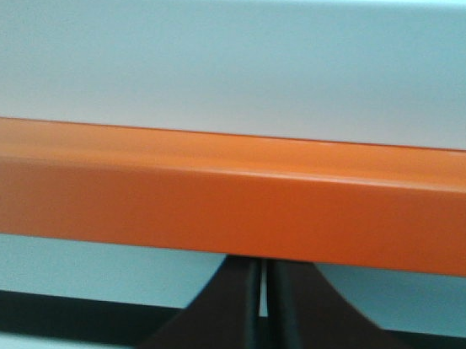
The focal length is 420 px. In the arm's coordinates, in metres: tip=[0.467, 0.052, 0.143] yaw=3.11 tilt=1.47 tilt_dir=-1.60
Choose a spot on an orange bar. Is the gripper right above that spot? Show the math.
Orange bar: at (379, 206)
Spot straight below the gripper: (263, 255)
Offset right in the picture ≈ 0.023 m
Offset up in the picture ≈ -0.021 m, ignoring height (the point only appears above the landing spot because of the viewpoint)
Picture right, in the arm's axes = (cos(yaw), sin(yaw)) = (cos(3.11), sin(3.11)) = (-1.000, 0.032)
Picture up, in the arm's axes = (-sin(yaw), cos(yaw)) = (-0.032, -1.000)
Move = offset right × picture right + offset up × picture up = 0.023 × (-1.000, 0.032) + (-0.021) × (-0.032, -1.000) = (-0.022, 0.022) m
Target = tip + move = (0.467, 0.052) + (-0.022, 0.022) = (0.445, 0.074) m
Distance to move = √((-0.022)² + 0.022²) = 0.031 m
Lined up (within 0.02 m)? 0.031 ≥ 0.02, so no
